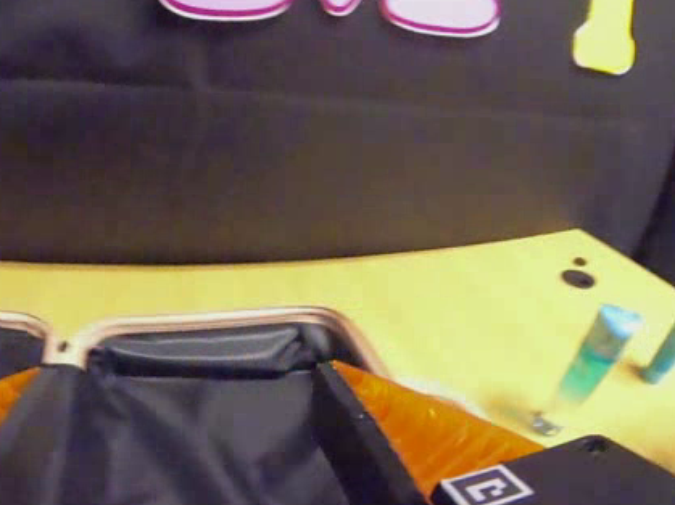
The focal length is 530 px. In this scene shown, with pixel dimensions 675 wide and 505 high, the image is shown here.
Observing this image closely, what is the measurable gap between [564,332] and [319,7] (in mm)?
494

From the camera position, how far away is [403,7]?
1.447 ft

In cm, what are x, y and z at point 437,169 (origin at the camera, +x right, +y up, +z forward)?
(11.9, 10.4, 60.2)

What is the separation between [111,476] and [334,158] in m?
0.40

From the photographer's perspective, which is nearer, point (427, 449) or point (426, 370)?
point (427, 449)

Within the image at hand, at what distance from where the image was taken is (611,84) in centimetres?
62.3

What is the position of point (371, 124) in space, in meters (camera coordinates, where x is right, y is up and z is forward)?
(0.037, 0.146, 0.524)

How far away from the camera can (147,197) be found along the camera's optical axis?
0.50 meters

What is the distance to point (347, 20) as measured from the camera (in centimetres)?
43.0

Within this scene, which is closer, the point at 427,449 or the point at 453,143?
the point at 427,449

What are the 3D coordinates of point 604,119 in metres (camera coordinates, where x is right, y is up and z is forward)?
(0.397, 0.181, 0.660)

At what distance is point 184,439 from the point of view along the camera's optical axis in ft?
1.19

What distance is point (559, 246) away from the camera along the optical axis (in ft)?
2.59

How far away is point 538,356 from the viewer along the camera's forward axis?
543 millimetres

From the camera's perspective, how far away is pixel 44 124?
39.6 centimetres

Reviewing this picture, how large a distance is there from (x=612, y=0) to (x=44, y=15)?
2.187ft

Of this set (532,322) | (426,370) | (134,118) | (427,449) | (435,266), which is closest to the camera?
(427,449)

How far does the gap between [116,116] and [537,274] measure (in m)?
0.59

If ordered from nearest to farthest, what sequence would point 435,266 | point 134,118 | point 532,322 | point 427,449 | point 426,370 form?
point 427,449
point 134,118
point 426,370
point 532,322
point 435,266

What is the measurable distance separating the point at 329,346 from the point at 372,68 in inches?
11.55

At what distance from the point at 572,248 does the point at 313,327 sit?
531mm

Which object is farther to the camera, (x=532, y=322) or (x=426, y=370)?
(x=532, y=322)

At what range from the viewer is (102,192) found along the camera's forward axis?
0.48 m
